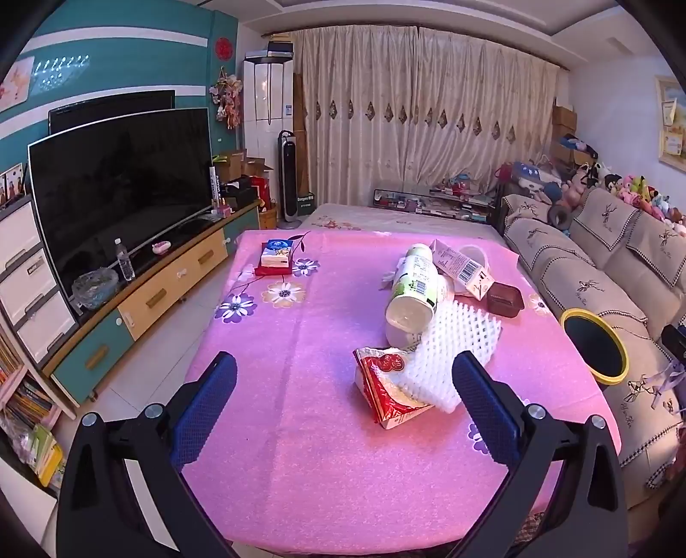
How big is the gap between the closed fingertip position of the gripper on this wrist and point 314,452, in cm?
16.3

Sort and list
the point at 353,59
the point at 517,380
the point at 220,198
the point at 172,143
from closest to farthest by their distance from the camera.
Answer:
the point at 517,380 → the point at 172,143 → the point at 220,198 → the point at 353,59

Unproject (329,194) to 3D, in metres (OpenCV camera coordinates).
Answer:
(-0.136, -1.075, 3.079)

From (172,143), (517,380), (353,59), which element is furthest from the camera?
(353,59)

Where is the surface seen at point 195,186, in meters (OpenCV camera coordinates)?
(-1.141, -0.755, 1.755)

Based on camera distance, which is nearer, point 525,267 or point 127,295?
point 127,295

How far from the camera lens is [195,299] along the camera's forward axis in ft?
5.197

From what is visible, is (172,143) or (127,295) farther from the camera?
(172,143)

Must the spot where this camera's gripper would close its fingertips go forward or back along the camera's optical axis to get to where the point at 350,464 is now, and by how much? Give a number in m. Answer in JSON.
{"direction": "forward", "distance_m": 0.082}

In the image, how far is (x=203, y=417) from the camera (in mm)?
74

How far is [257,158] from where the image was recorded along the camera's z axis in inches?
91.76

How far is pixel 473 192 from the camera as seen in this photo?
2578 mm

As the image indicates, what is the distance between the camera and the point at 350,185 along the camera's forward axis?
9.786 ft

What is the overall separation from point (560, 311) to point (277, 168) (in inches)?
105.93

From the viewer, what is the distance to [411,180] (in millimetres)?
2875

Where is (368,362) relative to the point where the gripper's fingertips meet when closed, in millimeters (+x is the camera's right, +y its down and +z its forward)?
(29, 47, 134)

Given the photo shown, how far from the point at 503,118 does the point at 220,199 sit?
2.998 metres

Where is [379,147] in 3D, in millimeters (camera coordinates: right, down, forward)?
(444, -1553, 2738)

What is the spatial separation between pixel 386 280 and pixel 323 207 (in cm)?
240.0

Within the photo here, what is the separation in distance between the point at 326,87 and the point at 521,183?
2.289 m

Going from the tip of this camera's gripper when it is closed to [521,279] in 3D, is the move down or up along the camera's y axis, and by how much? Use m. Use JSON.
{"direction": "up", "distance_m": 0.042}

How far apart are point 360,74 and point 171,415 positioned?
3200 millimetres

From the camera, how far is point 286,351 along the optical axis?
336 mm

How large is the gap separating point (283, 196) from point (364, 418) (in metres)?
2.591

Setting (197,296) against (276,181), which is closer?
(197,296)

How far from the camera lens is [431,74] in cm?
205.8

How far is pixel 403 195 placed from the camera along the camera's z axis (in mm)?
2713
